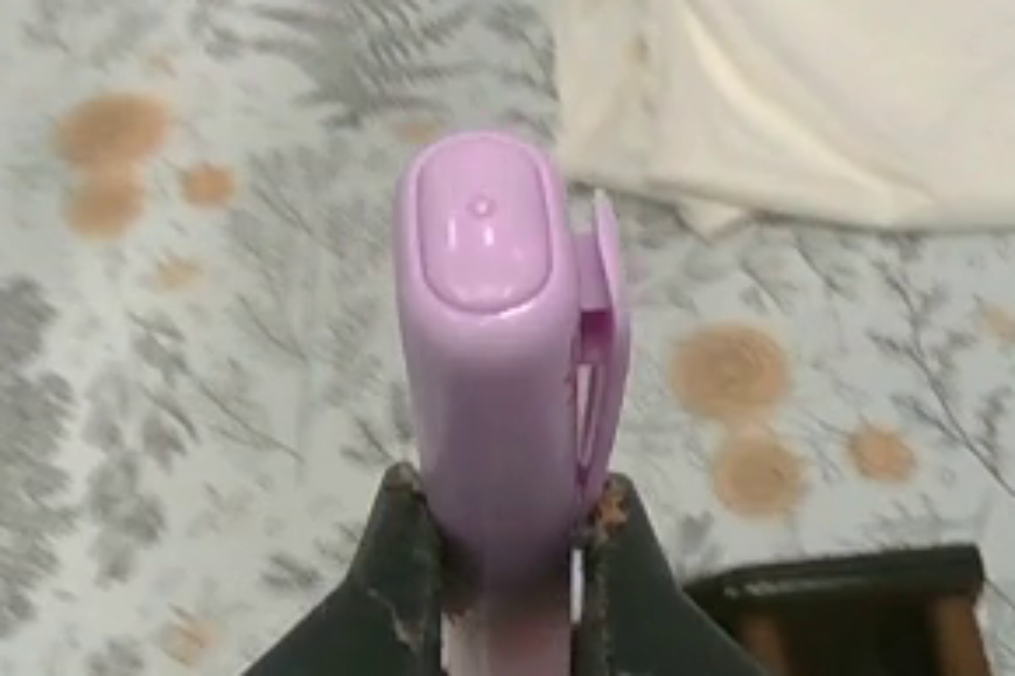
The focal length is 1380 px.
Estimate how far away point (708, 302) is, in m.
0.465
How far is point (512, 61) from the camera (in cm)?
55.3
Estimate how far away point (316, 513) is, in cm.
42.3
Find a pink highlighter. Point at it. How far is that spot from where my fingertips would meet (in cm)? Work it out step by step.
Where the fingertips would meet: pixel (524, 504), depth ≈ 14.9 cm
Pink highlighter: pixel (523, 418), depth ≈ 12.4 cm
Forward = object depth - fingertip depth = 12.4 - 14.9 = -2.5 cm
Right of the fingertips ≈ 0.0 cm
Down from the fingertips ≈ -1.1 cm
Total distance = √(forward² + right² + down²) = √((-2.5)² + 0.0² + (-1.1)²) = 2.7 cm
